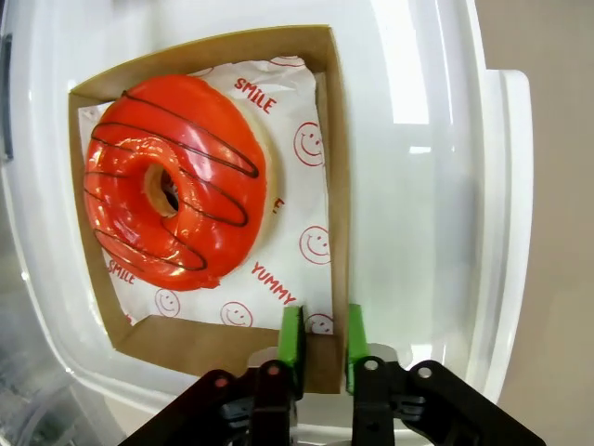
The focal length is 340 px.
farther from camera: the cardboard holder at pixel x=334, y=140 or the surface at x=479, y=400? The cardboard holder at pixel x=334, y=140.
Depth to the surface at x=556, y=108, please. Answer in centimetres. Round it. Approx. 11 cm.
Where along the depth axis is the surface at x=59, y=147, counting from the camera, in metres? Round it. Approx. 0.18 m.
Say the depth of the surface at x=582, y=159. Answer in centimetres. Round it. Approx. 11 cm.
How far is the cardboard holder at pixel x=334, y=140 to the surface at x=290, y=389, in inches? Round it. Approx. 4 in.
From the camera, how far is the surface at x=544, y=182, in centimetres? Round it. Approx. 12 cm.
